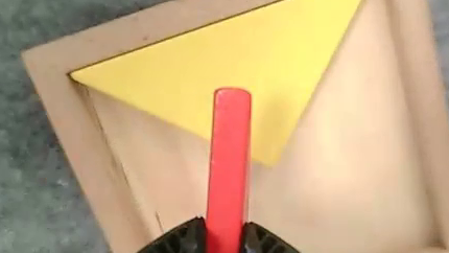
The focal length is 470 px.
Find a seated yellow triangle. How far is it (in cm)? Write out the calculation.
Pixel: (258, 56)
Edges: (221, 20), (270, 165)
Size in pixels = √((270 - 221)² + (165 - 20)²) = 153 px
Physical size ≈ 4.8 cm
Depth = focal length × physical size / size in pixels = 470 × 4.8 / 153 = 14.7 cm
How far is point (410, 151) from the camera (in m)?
0.166
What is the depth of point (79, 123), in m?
0.146
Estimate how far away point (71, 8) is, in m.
0.144
